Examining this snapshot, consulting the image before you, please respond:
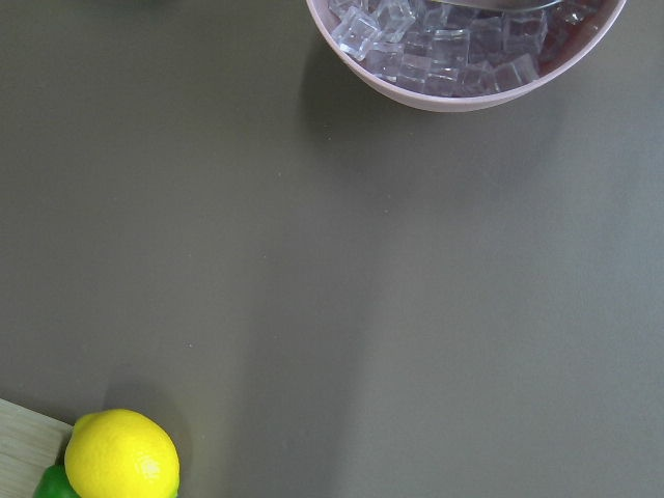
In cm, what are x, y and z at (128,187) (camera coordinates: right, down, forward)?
(-17.3, -5.1, 40.6)

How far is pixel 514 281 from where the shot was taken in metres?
0.36

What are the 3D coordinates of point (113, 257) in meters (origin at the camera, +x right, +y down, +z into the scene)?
(-0.185, 0.009, 0.404)

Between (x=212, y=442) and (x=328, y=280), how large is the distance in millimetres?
159

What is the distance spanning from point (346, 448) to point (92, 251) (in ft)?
0.87

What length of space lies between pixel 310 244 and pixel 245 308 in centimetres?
7.4

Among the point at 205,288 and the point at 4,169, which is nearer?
the point at 205,288

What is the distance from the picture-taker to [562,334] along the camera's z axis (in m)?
0.35

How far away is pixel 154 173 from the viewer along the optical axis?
40.3 cm

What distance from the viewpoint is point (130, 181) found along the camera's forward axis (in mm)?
406

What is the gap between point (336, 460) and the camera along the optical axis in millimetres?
369

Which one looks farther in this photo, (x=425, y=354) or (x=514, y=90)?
(x=425, y=354)

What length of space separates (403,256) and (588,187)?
0.15 meters

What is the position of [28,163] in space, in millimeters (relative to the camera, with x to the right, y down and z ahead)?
(-267, -74, 420)

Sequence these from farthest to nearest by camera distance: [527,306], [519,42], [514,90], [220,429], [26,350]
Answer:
[26,350] > [220,429] > [527,306] > [519,42] > [514,90]

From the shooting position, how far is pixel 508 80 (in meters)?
0.31

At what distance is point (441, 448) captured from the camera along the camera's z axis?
0.36m

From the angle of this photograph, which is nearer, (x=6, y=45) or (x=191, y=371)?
(x=191, y=371)

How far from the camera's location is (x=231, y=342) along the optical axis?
0.39 m

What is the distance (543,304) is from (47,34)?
0.48m

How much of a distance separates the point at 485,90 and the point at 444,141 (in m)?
0.06

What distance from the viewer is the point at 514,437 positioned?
35.3 cm

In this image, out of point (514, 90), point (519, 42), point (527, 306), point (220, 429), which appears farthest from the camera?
point (220, 429)
